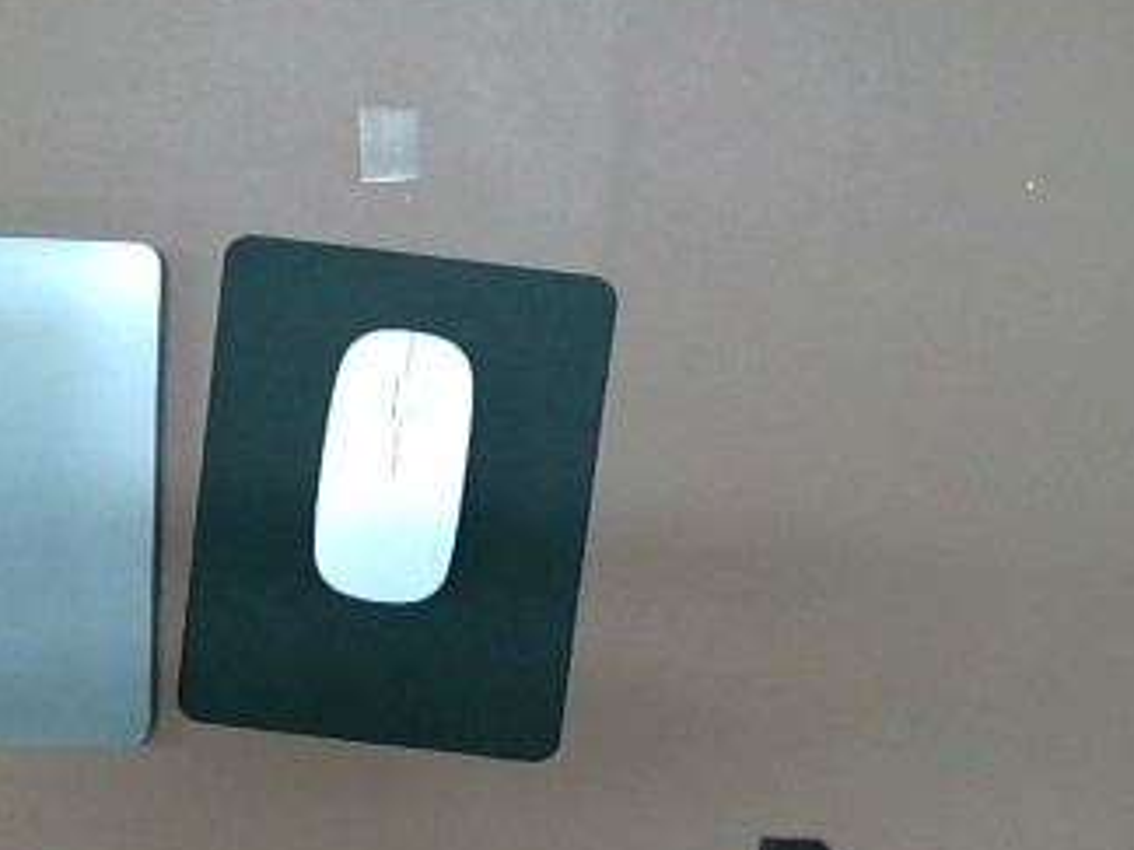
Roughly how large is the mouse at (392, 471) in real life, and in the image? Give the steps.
Actual size: about 11.6 cm
Edge pixels: (375, 603), (411, 329)
Apparent size = sqrt((411 - 375)^2 + (603 - 329)^2) = 276 px
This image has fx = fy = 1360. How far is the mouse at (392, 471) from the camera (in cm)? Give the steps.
Distance from the camera = focal length * actual size / apparent size = 1360 * 11.6 / 276 = 57.2 cm
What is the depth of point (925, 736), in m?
0.58
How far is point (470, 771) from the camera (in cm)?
57.8
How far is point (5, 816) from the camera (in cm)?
58.0
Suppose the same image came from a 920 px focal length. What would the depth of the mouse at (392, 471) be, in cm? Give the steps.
Distance from the camera = focal length * actual size / apparent size = 920 * 11.6 / 276 = 38.7 cm
